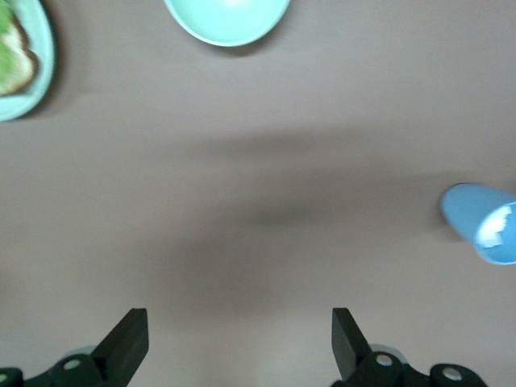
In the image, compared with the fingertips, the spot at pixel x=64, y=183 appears higher.
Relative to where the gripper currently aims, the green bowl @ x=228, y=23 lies 3 cm to the left and 24 cm up.
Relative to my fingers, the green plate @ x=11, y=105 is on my left.
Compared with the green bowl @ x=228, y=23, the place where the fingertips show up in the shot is lower.
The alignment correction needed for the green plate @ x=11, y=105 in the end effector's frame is 31 cm to the left and 16 cm up.
